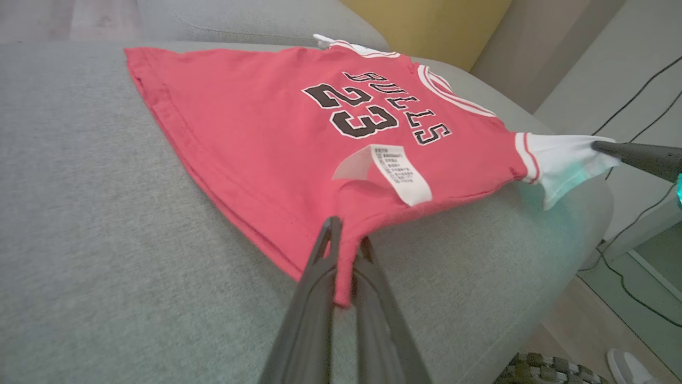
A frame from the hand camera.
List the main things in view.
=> A red jersey with a white label, a grey upholstered seat, dark gripper fingers, another dark tool at the right, a yellow surface, dark cables and a white shoe.
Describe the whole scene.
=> A red sleeveless basketball jersey with white trim, marked BULLS 23, lies on a grey upholstered seat. Dark gripper fingers in the foreground pinch one edge of it, while another dark tool at the right holds a white-trimmed part. Behind the seat are a yellow surface, a pale wall and some dark cables.
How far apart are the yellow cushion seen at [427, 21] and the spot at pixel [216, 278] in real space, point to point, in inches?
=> Estimated: 32.1 inches.
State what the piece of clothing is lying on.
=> A grey upholstered seat.
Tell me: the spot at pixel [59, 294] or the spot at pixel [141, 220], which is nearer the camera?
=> Looks like the spot at pixel [59, 294].
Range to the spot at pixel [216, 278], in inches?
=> Roughly 5.8 inches from the viewpoint.
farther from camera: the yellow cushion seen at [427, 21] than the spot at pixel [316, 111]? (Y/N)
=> Y.
